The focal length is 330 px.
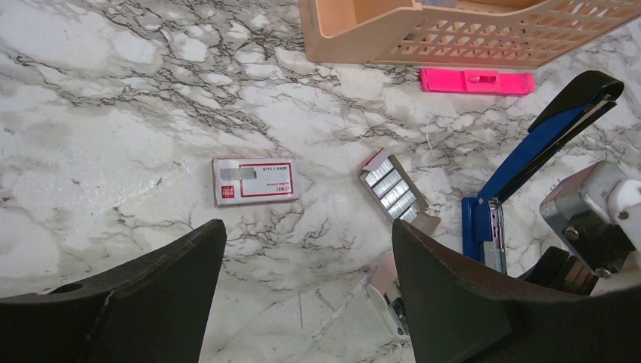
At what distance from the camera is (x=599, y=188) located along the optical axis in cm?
13.9

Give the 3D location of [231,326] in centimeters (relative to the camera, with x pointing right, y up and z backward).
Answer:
(-7.3, -11.2, -26.0)

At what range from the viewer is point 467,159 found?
36.5 cm

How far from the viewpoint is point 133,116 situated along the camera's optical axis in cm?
25.7

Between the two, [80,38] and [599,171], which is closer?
[599,171]

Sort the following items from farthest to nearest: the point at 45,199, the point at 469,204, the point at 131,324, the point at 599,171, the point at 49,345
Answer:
the point at 469,204 > the point at 45,199 > the point at 599,171 > the point at 131,324 > the point at 49,345

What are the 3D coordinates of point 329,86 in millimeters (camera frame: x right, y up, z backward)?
(5, 96, -319)

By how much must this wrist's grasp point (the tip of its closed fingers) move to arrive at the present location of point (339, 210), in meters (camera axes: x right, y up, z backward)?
(0.022, -0.005, -0.156)

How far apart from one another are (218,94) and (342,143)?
120mm

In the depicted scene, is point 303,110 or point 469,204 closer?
point 303,110

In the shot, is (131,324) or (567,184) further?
(567,184)

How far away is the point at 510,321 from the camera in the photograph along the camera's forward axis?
0.057 m

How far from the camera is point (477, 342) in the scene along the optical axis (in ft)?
0.228

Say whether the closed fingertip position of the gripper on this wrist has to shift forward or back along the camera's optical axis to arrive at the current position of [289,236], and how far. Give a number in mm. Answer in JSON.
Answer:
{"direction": "forward", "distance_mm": 136}

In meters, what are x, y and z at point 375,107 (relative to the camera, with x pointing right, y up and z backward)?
(0.053, 0.080, -0.334)

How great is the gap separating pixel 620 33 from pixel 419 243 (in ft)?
2.084

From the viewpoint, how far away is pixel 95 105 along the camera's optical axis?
24.9 centimetres

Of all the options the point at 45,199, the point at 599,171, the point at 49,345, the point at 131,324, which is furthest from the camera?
the point at 45,199

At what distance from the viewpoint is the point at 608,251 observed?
0.443 ft

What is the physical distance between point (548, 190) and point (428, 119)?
188 millimetres

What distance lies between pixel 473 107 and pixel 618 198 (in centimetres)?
26.7

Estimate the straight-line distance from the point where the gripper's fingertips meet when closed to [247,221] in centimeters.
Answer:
13.9

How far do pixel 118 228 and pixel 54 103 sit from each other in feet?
0.340

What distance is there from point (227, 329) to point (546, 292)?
24.4 cm

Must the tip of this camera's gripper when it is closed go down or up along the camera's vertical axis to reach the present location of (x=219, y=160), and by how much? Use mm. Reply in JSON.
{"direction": "up", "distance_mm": 38}

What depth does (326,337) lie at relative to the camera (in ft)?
0.932

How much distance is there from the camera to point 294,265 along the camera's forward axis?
0.929 feet
